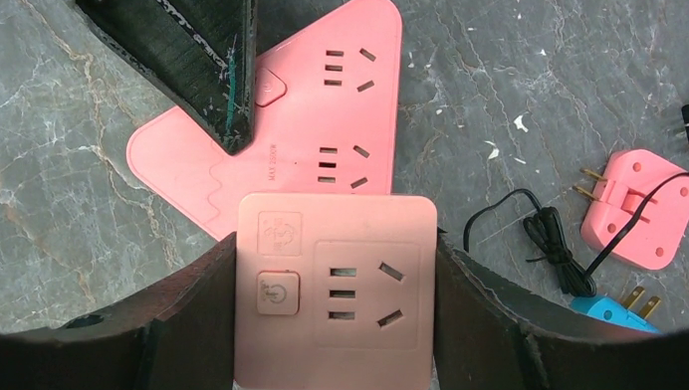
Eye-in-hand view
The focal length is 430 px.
- The point at (566,184) nearer to the lens than the point at (58,206)?
= Nope
- Relative to the camera, is the point at (497,221) nearer than the point at (132,342)?
= Nope
- Could you check which is nearer to the camera, the point at (31,81) or the point at (659,258)?
= point at (31,81)
- How far is it from the point at (497,221) over to the point at (251,283)? Report lengths in cm. No need to be exact. Leave out the unit.
= 18
- Depth of the point at (251,283) from the viewer? Report lengths in cm. No need to be exact. Leave out the unit.
= 12
